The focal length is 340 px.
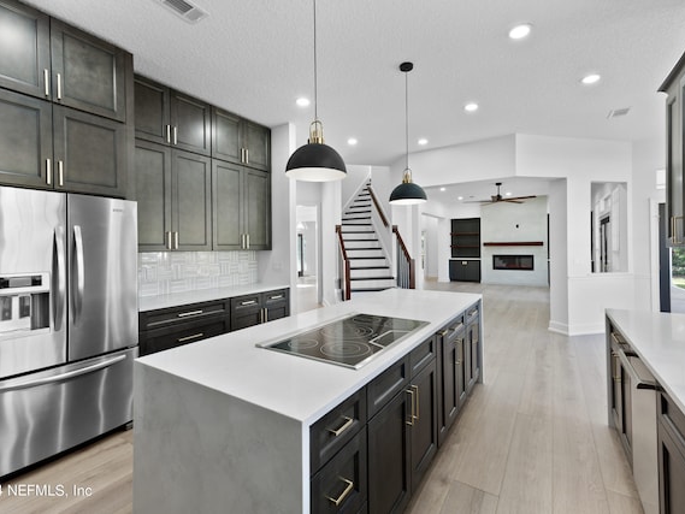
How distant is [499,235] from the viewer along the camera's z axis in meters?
11.5

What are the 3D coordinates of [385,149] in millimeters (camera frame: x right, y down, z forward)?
(710, -1752, 5558)

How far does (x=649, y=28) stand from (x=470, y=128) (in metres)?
2.15

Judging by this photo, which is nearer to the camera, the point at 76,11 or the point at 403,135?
the point at 76,11

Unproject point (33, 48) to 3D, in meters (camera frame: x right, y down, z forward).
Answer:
(-1.97, -1.33, 2.18)

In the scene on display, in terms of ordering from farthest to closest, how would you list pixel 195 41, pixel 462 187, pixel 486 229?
pixel 486 229 → pixel 462 187 → pixel 195 41

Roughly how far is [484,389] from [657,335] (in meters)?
1.73

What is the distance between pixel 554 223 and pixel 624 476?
4211 mm

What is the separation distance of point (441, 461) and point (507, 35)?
3.05 meters

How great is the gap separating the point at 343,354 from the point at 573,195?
5.21m

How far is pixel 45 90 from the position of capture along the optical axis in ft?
7.30

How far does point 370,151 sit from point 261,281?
2.78 metres

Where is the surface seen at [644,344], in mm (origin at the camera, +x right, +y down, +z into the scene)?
(1477, 429, 1655)

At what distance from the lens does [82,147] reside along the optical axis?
7.89ft

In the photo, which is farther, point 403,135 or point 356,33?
point 403,135

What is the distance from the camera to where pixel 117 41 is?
8.41 ft

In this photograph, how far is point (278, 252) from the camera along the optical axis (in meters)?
4.37

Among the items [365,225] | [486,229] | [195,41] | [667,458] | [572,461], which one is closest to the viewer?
[667,458]

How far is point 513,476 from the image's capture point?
2034mm

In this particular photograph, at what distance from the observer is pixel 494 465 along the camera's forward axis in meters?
2.13

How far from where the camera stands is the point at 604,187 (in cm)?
550

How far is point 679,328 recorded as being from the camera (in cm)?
196

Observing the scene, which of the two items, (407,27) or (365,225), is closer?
(407,27)
